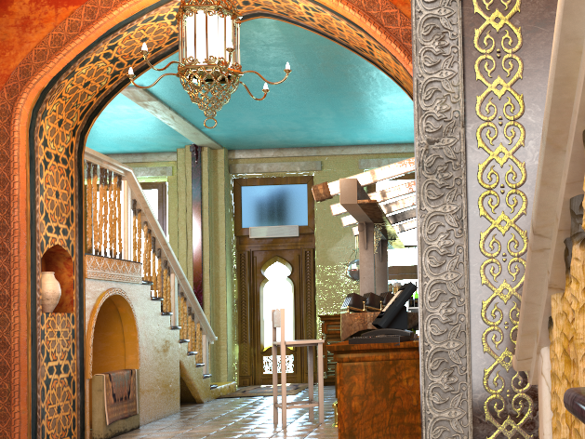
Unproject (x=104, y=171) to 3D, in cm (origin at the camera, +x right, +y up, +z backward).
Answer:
(-205, 51, -976)

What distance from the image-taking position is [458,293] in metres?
3.74

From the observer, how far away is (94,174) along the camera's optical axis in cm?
950

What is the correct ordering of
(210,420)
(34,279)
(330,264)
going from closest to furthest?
(34,279), (210,420), (330,264)

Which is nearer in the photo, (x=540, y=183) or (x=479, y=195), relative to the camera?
(x=540, y=183)

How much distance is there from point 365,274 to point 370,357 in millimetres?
5713

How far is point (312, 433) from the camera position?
8.22m

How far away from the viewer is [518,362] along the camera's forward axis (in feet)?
9.44

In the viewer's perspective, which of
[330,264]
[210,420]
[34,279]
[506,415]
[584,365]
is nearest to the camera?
[584,365]

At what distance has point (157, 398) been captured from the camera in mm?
10623

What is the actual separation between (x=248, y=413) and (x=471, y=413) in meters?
7.24

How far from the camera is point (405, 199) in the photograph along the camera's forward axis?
1081cm

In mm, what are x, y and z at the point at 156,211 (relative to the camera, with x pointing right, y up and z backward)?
(-2461, 116, -15952)

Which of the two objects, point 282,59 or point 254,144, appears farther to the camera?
point 254,144

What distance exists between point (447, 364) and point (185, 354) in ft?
27.6

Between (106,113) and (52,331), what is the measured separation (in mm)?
5691

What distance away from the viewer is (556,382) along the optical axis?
2.34 meters

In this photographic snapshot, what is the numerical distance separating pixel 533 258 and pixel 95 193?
7.67 metres

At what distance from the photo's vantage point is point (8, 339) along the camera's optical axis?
302 inches

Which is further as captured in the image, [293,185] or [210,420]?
[293,185]

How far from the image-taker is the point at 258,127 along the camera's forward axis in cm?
1391

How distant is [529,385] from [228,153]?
12.3 metres

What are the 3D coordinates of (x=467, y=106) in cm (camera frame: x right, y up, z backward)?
(86, 57, -395)
